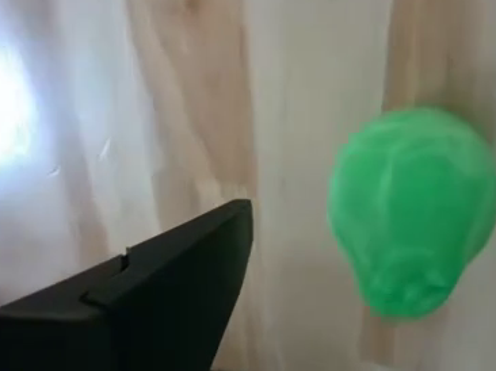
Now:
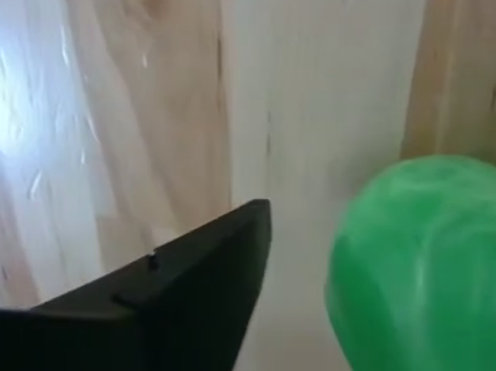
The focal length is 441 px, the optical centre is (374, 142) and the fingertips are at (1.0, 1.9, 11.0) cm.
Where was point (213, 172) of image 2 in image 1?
[241, 134]
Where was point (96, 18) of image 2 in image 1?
[150, 18]
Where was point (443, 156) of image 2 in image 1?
[413, 109]
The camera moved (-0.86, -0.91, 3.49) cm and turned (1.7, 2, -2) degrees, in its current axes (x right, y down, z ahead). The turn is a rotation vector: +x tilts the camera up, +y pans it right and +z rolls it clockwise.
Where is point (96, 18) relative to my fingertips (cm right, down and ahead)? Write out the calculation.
Match in image 1: (150, 18)
Lens distortion: small
Corrected for the turn = (150, 18) rotated by (-1.7, -2, 2) degrees = (137, 22)
Disparity in x = 137 - 96 = 41 px
Pixels from centre = 137 - 374 = -237 px
Depth = (focal length × move right - pixels from centre × move ahead) / disparity = (441 × (-0.86) - (-237) × 3.49) / 41 = (-379.26 - (-827.13)) / 41 = 447.87 / 41 = 10.9 cm
Right of the camera = (x - centre x) × depth / focal length = (96 - 374) × 10.9 / 441 = -6.9 cm
Down from the camera = (y - centre y) × depth / focal length = (18 - 142) × 10.9 / 441 = -3.1 cm
From the fingertips = (right, down, depth) - fingertips = (-6.9, -3.1, 10.9) - (1.0, 1.9, 11.0) = (-7.9, -5.0, -0.1) cm
Between the fingers? no
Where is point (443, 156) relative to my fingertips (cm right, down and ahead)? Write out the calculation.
Match in image 1: (413, 109)
Lens distortion: small
Corrected for the turn = (413, 109) rotated by (-1.7, -2, 2) degrees = (398, 123)
Disparity in x = 398 - 443 = -45 px
Pixels from centre = 398 - 374 = 24 px
Depth = (focal length × move right - pixels from centre × move ahead) / disparity = (441 × (-0.86) - 24 × 3.49) / (-45) = (-379.26 - 83.76) / (-45) = -463.02 / (-45) = 10.3 cm
Right of the camera = (x - centre x) × depth / focal length = (443 - 374) × 10.3 / 441 = 1.6 cm
Down from the camera = (y - centre y) × depth / focal length = (156 - 142) × 10.3 / 441 = 0.3 cm
From the fingertips = (right, down, depth) - fingertips = (1.6, 0.3, 10.3) - (1.0, 1.9, 11.0) = (0.6, -1.6, -0.7) cm
Between the fingers? maybe
